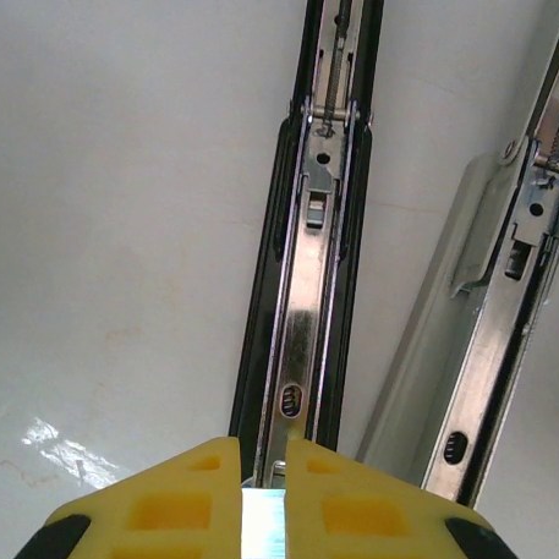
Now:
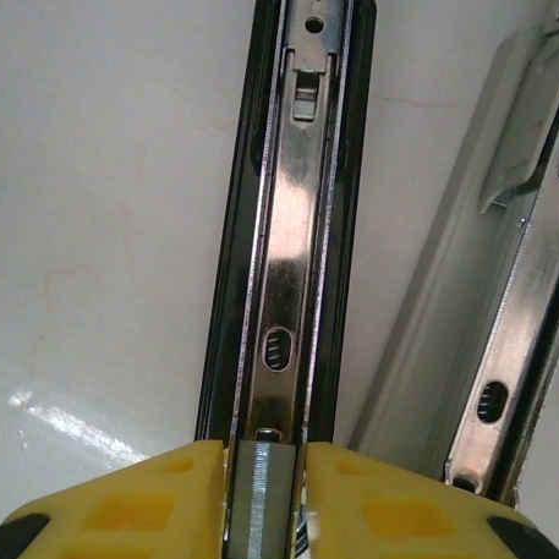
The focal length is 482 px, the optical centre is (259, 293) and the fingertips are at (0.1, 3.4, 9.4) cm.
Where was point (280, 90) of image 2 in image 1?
[297, 202]
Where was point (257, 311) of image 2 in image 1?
[276, 370]
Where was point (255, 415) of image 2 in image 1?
[272, 451]
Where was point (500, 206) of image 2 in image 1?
[466, 291]
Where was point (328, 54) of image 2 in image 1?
[333, 179]
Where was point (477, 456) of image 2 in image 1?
[444, 491]
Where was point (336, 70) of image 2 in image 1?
[339, 190]
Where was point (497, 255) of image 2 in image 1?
[461, 331]
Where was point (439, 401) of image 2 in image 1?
[417, 447]
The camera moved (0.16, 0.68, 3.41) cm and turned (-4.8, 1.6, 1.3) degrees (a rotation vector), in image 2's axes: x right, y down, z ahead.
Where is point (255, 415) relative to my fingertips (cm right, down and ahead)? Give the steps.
In image 1: (272, 451)
Lens distortion: small
With the camera's turn undone = (272, 451) rotated by (4.8, -1.6, -1.3) degrees = (261, 407)
Disparity in y = 407 - 415 = -8 px, too small to triangulate
Depth: about 9.8 cm
Right of the camera = (x - centre x) * depth / focal length = (255 - 259) * 9.8 / 482 = -0.1 cm
Down from the camera = (y - centre y) * depth / focal length = (415 - 293) * 9.8 / 482 = 2.5 cm
From the fingertips = (right, down, depth) - fingertips = (-0.1, 2.5, 9.8) - (0.1, 3.4, 9.4) = (-0.2, -0.9, 0.4) cm
Between the fingers? maybe
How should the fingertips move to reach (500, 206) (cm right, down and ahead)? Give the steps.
In image 1: (466, 291)
Lens distortion: small
With the camera's turn undone = (466, 291) rotated by (4.8, -1.6, -1.3) degrees = (451, 246)
Disparity in x = 451 - 500 = -49 px
Pixels from centre = 451 - 259 = 192 px
Depth = (focal length * move right - pixels from centre * move ahead) / disparity = (482 * 0.16 - 192 * 3.41) / (-49) = (77.12 - 654.72) / (-49) = -577.6 / (-49) = 11.8 cm
Right of the camera = (x - centre x) * depth / focal length = (500 - 259) * 11.8 / 482 = 5.9 cm
Down from the camera = (y - centre y) * depth / focal length = (206 - 293) * 11.8 / 482 = -2.1 cm
From the fingertips = (right, down, depth) - fingertips = (5.9, -2.1, 11.8) - (0.1, 3.4, 9.4) = (5.8, -5.5, 2.4) cm
Between the fingers? no
